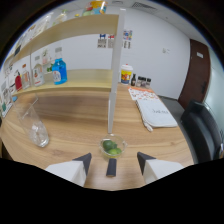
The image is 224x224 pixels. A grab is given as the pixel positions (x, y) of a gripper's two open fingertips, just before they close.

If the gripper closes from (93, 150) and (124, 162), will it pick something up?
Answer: Yes

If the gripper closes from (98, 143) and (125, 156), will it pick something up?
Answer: Yes

